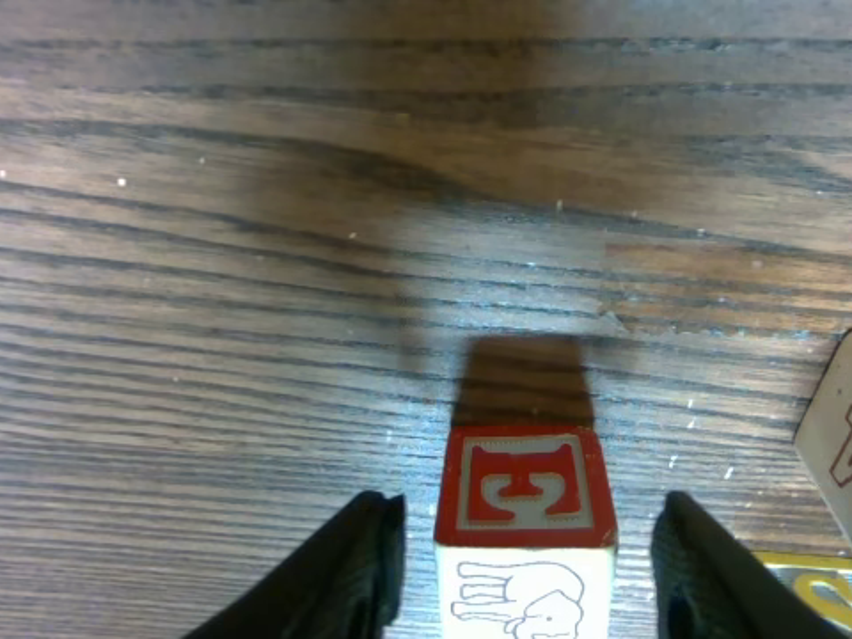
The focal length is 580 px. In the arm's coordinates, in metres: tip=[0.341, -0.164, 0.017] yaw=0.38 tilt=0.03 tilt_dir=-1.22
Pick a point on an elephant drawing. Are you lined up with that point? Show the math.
Elephant drawing: pixel (526, 595)
Spot straight below the gripper: (504, 525)
Gap right in the picture ≈ 0.004 m
Gap up in the picture ≈ -0.008 m
Picture right, in the arm's axes = (cos(yaw), sin(yaw)) = (cos(0.38), sin(0.38)) = (0.929, 0.371)
Picture up, in the arm's axes = (-sin(yaw), cos(yaw)) = (-0.371, 0.929)
Move = gap right × picture right + gap up × picture up = 0.004 × (0.929, 0.371) + (-0.008) × (-0.371, 0.929) = (0.007, -0.006) m
New position = tip + move = (0.341, -0.164) + (0.007, -0.006) = (0.348, -0.170) m
Distance to move = √(0.007² + (-0.006)²) = 0.009 m
Lined up (within 0.02 m)? 0.009 < 0.02, so yes
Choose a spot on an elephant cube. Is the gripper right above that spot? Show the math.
Elephant cube: pixel (526, 513)
Spot straight below the gripper: (504, 525)
Gap right in the picture ≈ 0.004 m
Gap up in the picture ≈ 0.002 m
Picture right, in the arm's axes = (cos(yaw), sin(yaw)) = (cos(0.38), sin(0.38)) = (0.929, 0.371)
Picture up, in the arm's axes = (-sin(yaw), cos(yaw)) = (-0.371, 0.929)
Move = gap right × picture right + gap up × picture up = 0.004 × (0.929, 0.371) + 0.002 × (-0.371, 0.929) = (0.003, 0.003) m
New position = tip + move = (0.341, -0.164) + (0.003, 0.003) = (0.344, -0.161) m
Distance to move = √(0.003² + 0.003²) = 0.004 m
Lined up (within 0.02 m)? 0.004 < 0.02, so yes
